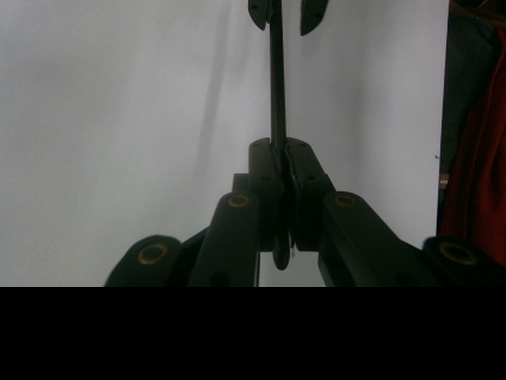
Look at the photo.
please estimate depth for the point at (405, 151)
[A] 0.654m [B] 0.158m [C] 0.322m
[B] 0.158m
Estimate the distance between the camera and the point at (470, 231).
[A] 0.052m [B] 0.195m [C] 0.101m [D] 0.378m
[B] 0.195m
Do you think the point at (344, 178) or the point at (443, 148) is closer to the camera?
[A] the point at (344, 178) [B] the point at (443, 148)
[A] the point at (344, 178)
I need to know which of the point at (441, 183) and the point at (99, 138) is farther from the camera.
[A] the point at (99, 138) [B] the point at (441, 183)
[B] the point at (441, 183)
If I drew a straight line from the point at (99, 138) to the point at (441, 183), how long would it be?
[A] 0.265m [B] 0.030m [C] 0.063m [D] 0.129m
[A] 0.265m
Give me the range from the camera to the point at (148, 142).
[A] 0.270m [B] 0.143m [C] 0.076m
[B] 0.143m
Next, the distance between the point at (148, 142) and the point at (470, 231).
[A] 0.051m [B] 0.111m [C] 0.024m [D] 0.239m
[D] 0.239m
